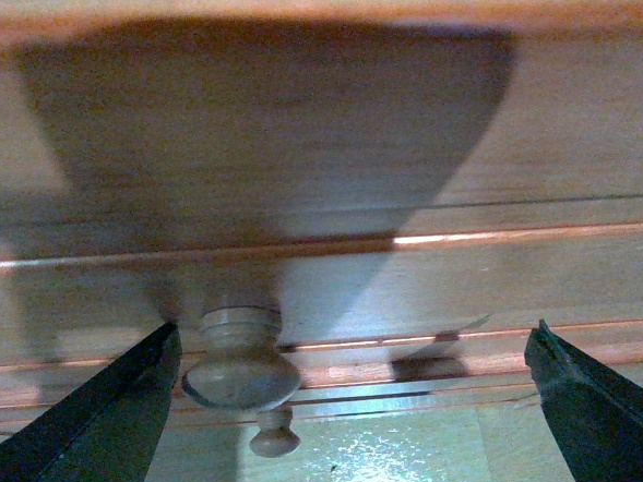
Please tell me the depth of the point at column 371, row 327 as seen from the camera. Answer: about 10.6 centimetres
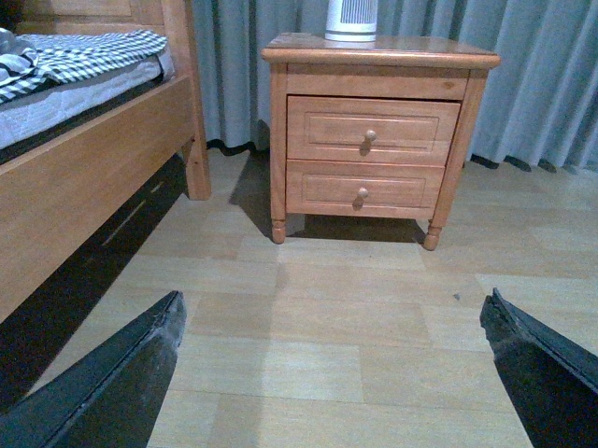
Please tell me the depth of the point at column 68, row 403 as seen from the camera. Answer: about 6.2 centimetres
